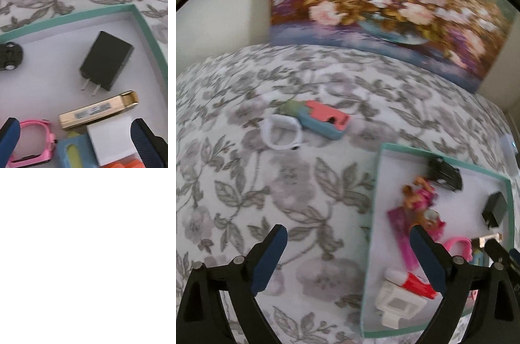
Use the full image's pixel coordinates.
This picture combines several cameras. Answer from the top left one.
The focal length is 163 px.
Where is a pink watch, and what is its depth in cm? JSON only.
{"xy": [35, 143], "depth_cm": 16.4}
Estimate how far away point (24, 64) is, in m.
0.198
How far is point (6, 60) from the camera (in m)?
0.181
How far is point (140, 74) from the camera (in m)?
0.181
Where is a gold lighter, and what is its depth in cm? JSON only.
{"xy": [97, 110], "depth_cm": 15.1}
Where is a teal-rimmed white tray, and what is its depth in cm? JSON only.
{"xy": [155, 46], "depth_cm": 16.8}
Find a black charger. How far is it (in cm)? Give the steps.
Location: (105, 64)
Edge pixels: (86, 56), (119, 74)
Apparent size = √((119 - 86)² + (74 - 56)²) = 38 px
Real size ≈ 3.8 cm
Distance = focal length × real size / apparent size = 163 × 3.8 / 38 = 16.3 cm
